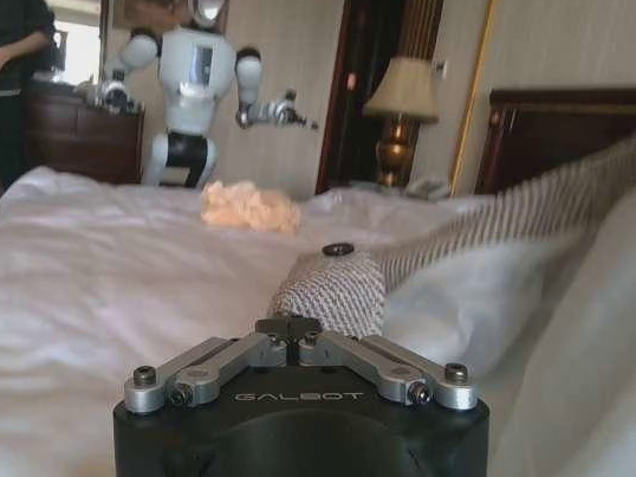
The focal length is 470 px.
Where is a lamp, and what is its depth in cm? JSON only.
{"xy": [403, 95], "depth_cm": 257.5}
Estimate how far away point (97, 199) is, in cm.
130.5
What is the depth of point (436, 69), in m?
2.78
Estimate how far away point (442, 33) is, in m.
2.74
